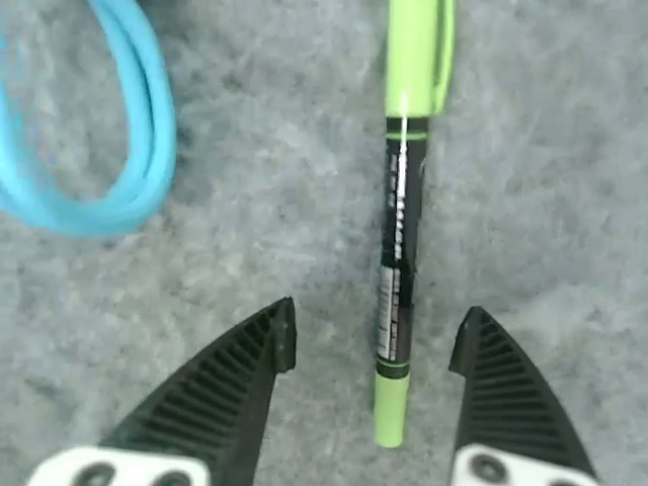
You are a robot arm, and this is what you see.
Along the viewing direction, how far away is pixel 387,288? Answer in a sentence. Pixel 387,288 sits about 13.0 centimetres away.
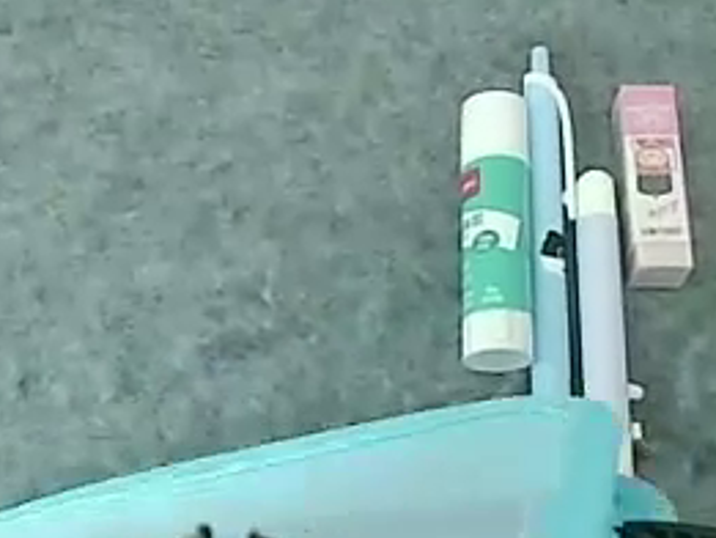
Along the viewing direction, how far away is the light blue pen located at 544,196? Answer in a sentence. The light blue pen located at 544,196 sits about 37.2 centimetres away.
